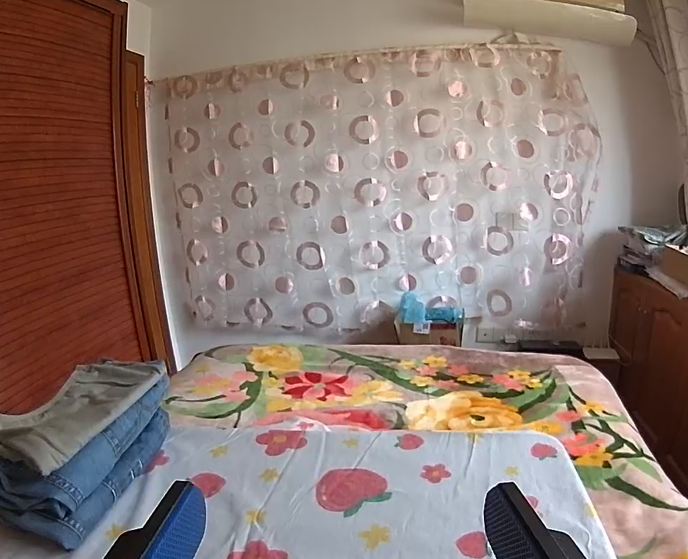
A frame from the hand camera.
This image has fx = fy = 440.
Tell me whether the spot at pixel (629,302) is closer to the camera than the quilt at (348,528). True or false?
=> false
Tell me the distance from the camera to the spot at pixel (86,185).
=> ~110 centimeters
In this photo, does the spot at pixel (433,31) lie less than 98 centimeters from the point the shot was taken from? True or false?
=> false
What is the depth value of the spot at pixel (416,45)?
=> ~193 centimeters
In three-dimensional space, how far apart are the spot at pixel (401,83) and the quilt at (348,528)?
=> ~200 centimeters
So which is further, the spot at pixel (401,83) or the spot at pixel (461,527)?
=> the spot at pixel (401,83)
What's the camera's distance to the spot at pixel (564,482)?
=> ~36 centimeters
